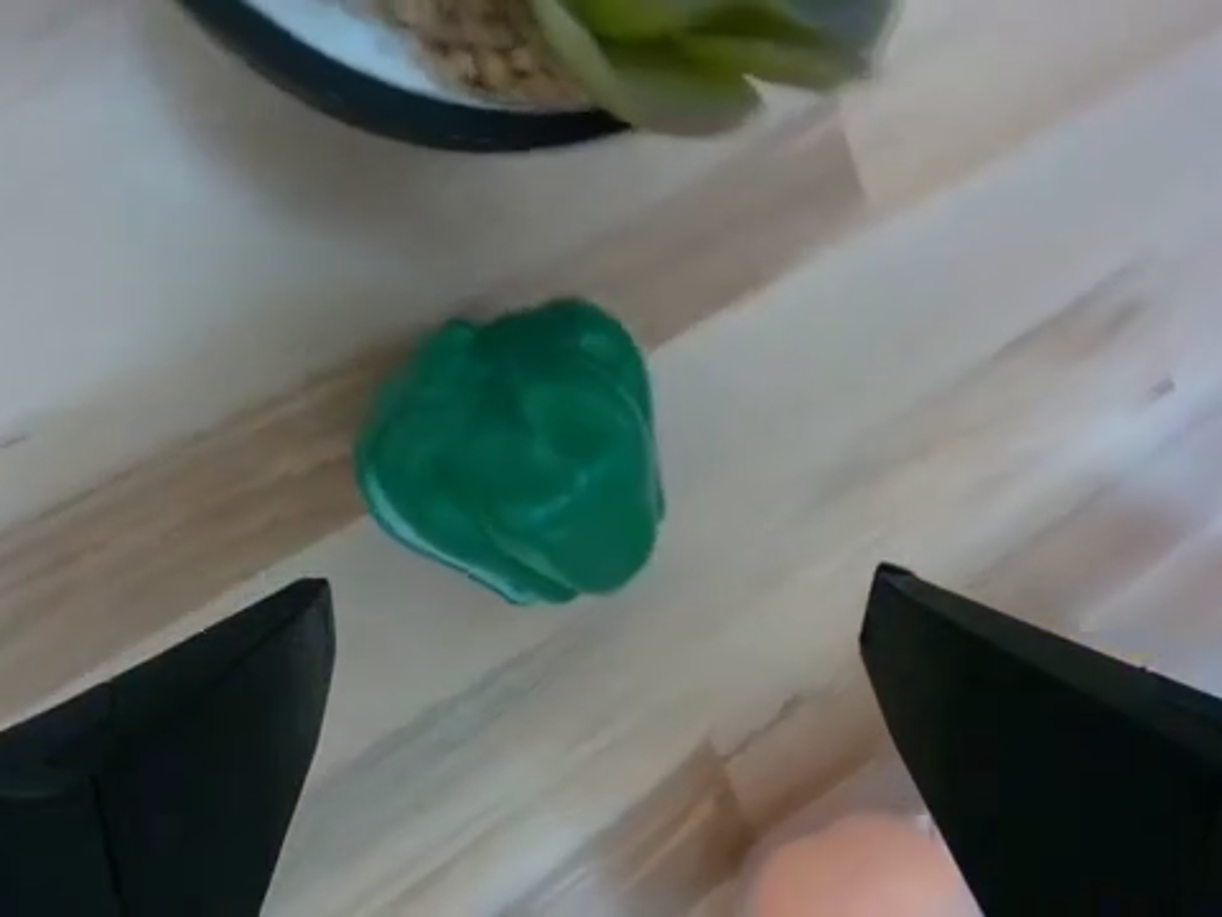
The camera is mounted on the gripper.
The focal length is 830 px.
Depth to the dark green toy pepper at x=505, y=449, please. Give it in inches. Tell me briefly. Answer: It's about 4.7 in away.
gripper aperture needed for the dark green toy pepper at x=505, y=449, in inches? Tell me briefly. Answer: 1.9 in, roughly.
